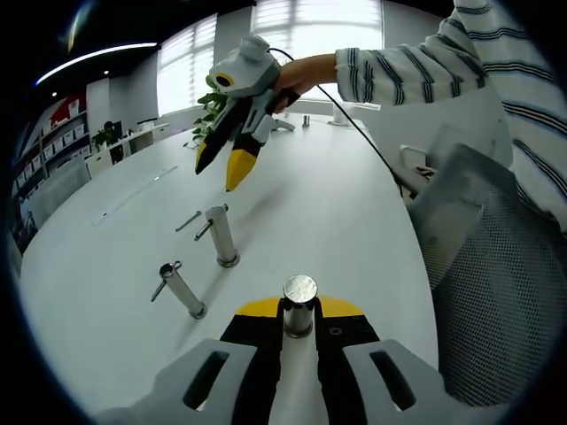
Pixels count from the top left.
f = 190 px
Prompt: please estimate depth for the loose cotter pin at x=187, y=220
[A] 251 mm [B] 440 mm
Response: A

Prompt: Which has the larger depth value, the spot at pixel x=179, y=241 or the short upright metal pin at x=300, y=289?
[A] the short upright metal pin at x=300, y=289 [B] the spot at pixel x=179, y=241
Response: B

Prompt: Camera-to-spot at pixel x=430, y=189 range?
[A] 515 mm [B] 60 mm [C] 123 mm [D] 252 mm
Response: D

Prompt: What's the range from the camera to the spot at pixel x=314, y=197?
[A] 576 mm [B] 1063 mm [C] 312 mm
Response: C

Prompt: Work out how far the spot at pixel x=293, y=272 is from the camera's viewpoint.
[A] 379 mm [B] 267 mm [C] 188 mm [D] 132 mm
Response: C

